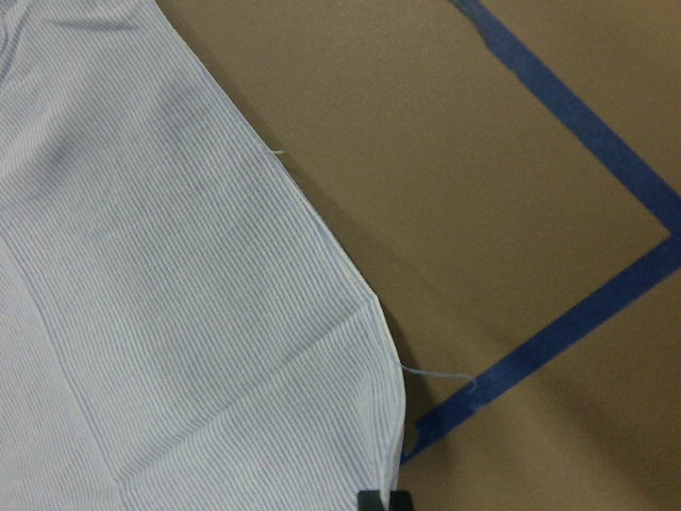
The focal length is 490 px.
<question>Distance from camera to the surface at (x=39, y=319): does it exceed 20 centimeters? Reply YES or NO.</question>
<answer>YES</answer>
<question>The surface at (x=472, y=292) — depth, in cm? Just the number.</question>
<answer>18.5</answer>
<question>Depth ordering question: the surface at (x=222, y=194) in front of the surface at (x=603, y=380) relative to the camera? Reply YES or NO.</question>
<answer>NO</answer>
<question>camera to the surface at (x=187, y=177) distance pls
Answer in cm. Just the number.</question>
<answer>23.5</answer>
